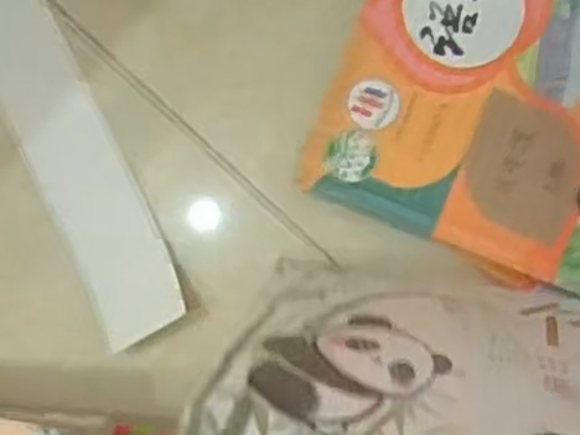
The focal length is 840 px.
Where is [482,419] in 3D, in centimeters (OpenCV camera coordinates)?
(7.3, 7.7, 30.9)

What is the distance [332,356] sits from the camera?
343 mm

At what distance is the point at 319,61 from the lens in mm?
504

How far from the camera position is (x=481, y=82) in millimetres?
461

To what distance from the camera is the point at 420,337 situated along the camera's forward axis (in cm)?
36.3

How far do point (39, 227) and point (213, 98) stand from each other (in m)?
0.130

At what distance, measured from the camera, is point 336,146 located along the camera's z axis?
1.576 feet

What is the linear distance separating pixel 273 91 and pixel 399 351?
0.214 metres

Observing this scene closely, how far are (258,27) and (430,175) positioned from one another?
0.137 m

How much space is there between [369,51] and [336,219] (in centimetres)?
9.7

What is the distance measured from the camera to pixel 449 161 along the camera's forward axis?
0.465m

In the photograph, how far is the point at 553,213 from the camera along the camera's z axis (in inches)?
17.64

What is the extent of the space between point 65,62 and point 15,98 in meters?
0.035

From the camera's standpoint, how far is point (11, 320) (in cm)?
54.1

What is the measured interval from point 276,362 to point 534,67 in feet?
0.770

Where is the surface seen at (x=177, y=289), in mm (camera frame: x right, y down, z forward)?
(-60, 42, 498)

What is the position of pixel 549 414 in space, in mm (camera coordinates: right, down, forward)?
(102, 78, 314)

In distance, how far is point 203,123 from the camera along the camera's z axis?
518mm
